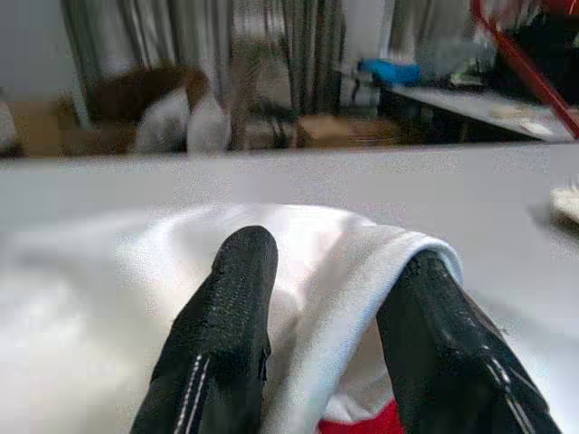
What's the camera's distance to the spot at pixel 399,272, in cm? About 7.4 centimetres
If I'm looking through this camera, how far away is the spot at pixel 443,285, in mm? About 68 millimetres
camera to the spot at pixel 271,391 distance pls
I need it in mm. About 67 millimetres
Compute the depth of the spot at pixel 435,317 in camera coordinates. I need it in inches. About 2.5 inches
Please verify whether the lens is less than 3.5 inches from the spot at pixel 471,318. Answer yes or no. Yes
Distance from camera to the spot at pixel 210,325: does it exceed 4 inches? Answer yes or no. No
